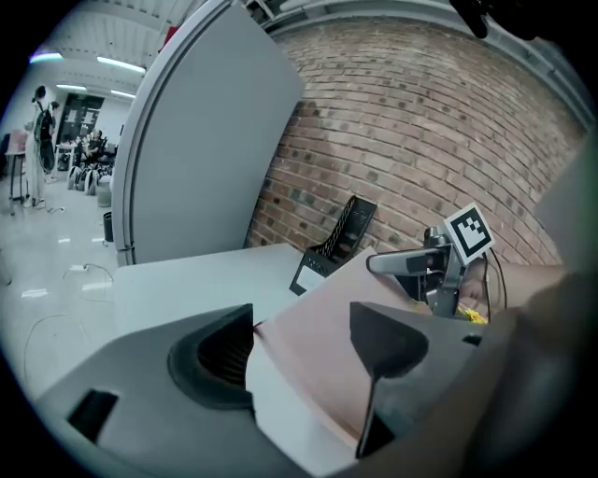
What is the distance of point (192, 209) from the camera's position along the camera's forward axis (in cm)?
41.0

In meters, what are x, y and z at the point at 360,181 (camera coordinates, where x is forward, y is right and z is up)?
(0.489, 0.224, 0.209)

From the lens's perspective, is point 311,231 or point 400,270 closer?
point 400,270

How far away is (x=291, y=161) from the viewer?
0.618 m

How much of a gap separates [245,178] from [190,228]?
0.937 ft

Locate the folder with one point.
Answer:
(327, 317)

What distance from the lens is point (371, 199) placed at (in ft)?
1.562

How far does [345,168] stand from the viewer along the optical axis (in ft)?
1.673

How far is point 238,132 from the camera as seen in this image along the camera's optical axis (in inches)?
15.76

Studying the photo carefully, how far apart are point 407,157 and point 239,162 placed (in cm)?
61.9

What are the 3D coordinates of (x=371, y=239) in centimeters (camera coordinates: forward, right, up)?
(48.7, 25.9, -0.9)

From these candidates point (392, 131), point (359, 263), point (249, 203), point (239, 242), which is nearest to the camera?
point (359, 263)

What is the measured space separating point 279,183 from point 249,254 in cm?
39.1

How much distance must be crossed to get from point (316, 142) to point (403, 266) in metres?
0.607

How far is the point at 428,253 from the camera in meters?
0.149

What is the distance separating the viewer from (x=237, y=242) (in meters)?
0.667

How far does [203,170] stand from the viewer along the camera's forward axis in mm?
377

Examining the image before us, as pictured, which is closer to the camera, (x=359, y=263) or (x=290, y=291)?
(x=359, y=263)
